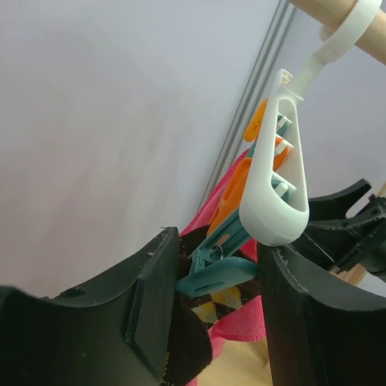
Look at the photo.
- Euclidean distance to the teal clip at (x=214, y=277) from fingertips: 2 cm.
